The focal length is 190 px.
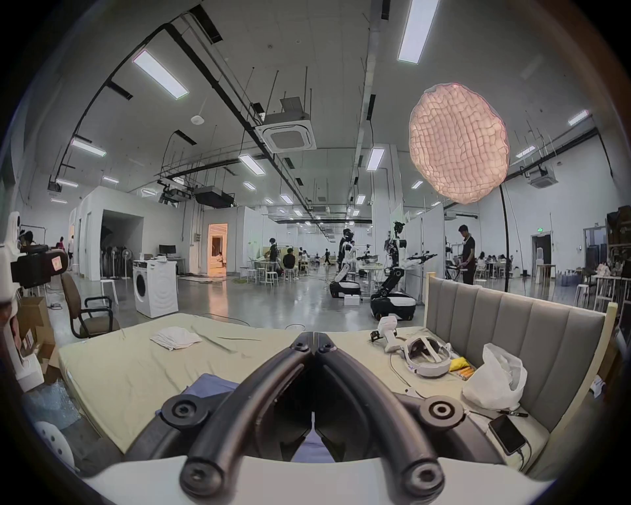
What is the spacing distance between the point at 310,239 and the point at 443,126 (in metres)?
7.179

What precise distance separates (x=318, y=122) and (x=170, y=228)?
7.178m

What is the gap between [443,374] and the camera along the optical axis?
1.829 ft

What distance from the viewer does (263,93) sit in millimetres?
3626

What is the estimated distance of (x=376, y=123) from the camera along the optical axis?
15.842ft

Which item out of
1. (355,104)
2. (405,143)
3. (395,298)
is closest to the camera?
(395,298)

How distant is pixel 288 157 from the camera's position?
280.01 inches

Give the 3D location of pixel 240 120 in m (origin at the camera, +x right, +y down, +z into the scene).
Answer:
(-1.488, -2.624, 2.912)

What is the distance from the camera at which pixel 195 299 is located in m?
3.454

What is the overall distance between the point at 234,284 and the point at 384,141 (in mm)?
7284

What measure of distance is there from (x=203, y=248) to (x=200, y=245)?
0.239 meters

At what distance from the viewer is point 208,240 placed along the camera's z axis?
7.122 meters

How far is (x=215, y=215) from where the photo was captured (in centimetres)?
723.5

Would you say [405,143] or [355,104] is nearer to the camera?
[355,104]

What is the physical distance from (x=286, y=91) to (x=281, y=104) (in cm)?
53.2

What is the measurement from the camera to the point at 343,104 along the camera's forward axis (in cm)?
415.3

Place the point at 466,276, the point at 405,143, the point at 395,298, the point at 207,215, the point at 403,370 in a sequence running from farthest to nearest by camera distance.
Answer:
the point at 207,215 → the point at 405,143 → the point at 466,276 → the point at 395,298 → the point at 403,370

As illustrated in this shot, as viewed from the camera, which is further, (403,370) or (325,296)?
(325,296)

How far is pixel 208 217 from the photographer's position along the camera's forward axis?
7.187 metres

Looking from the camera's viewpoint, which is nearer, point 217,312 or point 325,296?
point 217,312

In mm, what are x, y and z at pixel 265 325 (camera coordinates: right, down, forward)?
(-711, 1022, 2438)

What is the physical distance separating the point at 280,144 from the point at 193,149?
16.878 ft

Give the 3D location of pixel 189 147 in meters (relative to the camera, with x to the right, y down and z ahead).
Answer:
(-5.041, -4.202, 5.537)
